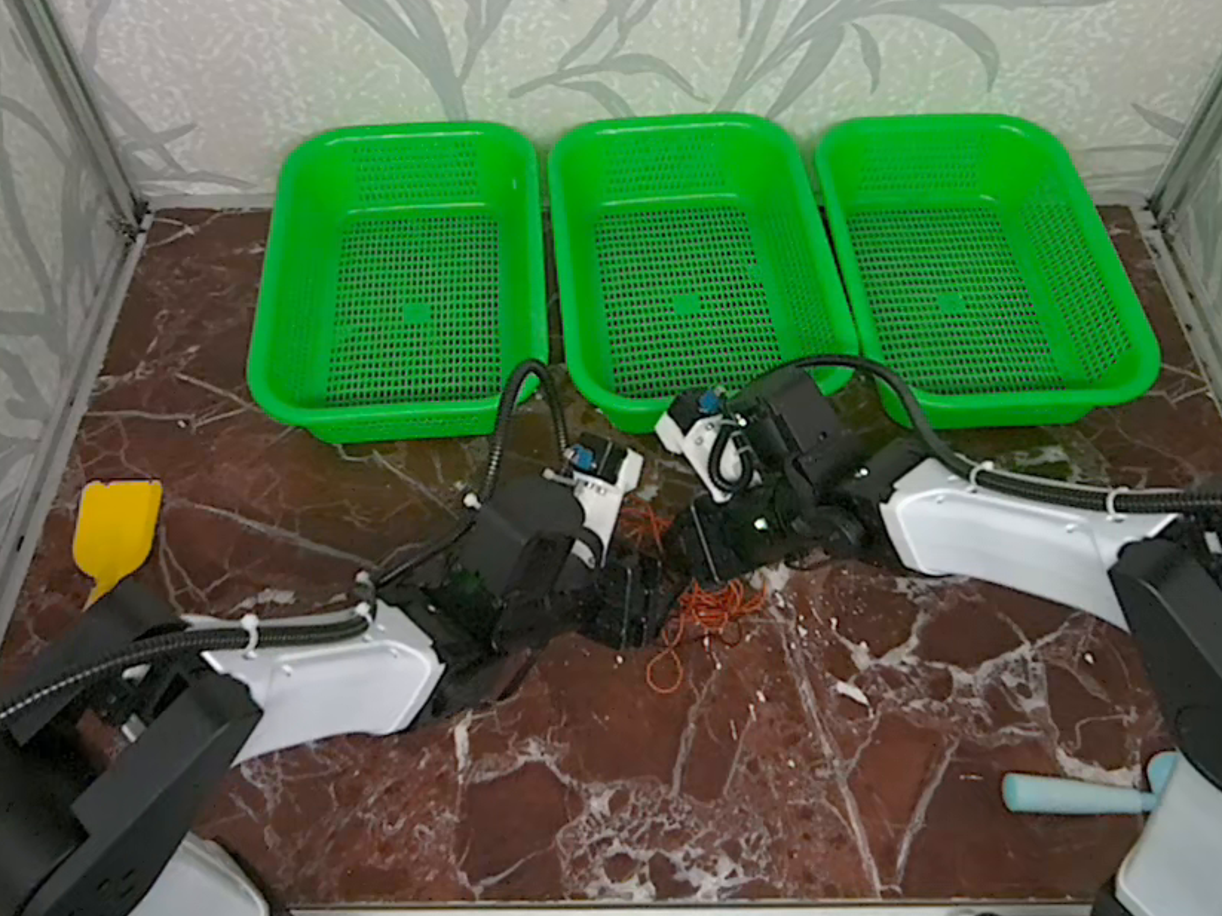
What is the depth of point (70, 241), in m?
1.17
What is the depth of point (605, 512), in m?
0.80
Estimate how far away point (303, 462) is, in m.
1.03
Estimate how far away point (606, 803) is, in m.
0.83
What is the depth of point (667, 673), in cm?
89.4
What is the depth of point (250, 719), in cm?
46.7
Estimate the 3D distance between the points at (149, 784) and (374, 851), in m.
0.42
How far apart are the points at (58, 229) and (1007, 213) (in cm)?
102.4
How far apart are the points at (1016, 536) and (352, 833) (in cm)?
54.3
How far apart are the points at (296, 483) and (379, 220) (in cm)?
32.9
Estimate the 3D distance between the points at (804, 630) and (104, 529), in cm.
61.9
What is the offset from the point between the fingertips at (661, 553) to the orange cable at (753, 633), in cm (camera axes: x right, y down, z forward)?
7.8, 6.9, 0.7
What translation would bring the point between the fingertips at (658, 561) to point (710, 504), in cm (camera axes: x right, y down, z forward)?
3.7, -5.7, -5.5
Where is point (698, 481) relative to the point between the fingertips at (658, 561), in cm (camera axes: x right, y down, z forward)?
2.9, -7.2, -4.3
